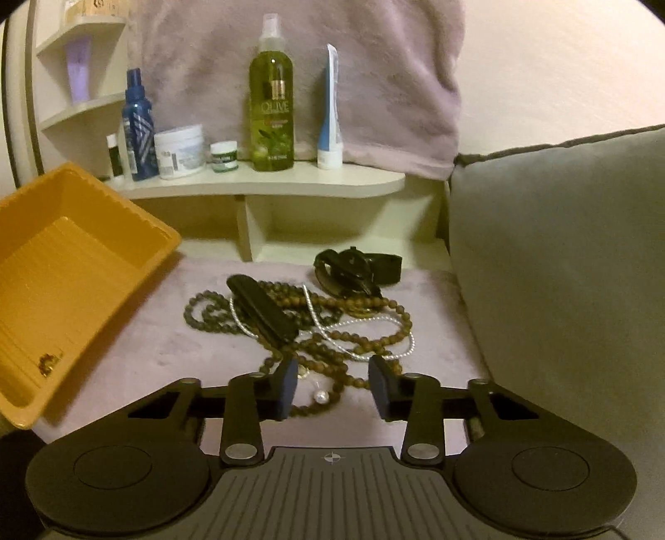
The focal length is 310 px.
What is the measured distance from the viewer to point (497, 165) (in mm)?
237

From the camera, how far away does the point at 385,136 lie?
1.015ft

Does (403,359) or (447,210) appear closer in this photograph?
(403,359)

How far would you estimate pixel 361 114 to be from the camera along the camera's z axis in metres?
0.299

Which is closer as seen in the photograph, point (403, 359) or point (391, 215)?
point (403, 359)

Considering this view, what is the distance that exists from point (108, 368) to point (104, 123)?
38.7 cm

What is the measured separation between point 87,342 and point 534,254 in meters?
0.325

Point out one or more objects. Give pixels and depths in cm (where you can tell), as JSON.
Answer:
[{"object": "black oblong case", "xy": [262, 310], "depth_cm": 23.4}, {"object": "grey cushion", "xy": [561, 270], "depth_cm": 14.8}, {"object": "blue-and-white tube", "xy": [331, 112], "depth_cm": 27.3}, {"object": "green olive-oil spray bottle", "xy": [272, 104], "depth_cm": 27.0}, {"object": "black wristwatch", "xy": [358, 266], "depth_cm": 27.8}, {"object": "white pearl strand", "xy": [319, 326]}]

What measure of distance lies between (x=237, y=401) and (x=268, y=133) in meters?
0.283

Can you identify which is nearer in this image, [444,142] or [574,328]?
[574,328]

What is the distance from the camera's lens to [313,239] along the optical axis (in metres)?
0.391

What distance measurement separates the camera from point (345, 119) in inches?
12.00

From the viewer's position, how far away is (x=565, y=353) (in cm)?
13.6

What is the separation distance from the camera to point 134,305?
0.890 ft

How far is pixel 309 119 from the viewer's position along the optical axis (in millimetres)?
308

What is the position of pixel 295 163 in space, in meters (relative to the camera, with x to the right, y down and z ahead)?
(-0.039, -0.139, 0.339)

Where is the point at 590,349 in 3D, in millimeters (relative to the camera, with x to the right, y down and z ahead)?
(141, 36, 119)

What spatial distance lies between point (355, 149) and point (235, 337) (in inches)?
9.23
